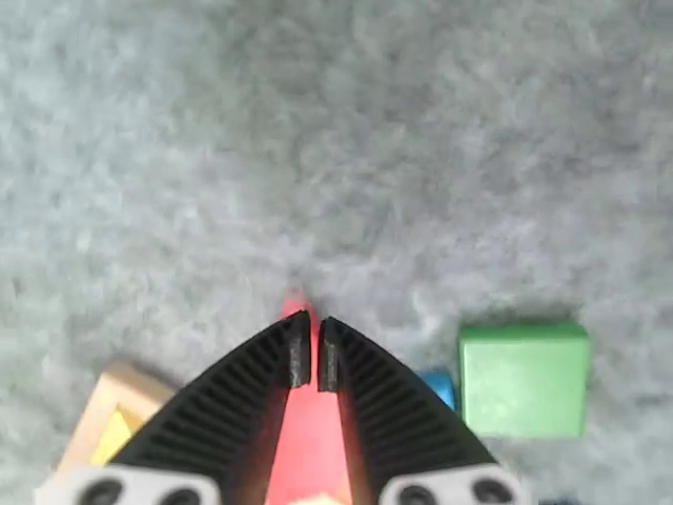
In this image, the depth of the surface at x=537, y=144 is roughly 12.2 centimetres.
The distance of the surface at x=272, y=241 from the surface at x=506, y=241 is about 6.8 centimetres.
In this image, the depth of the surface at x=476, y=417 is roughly 14.7 centimetres.
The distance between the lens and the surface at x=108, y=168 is 14.1 centimetres.
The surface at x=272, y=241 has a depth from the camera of 14.3 centimetres.
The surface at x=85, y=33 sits 12.7 centimetres from the camera.
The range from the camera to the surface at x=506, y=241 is 13.3 centimetres.
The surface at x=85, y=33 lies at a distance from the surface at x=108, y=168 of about 3.7 centimetres.
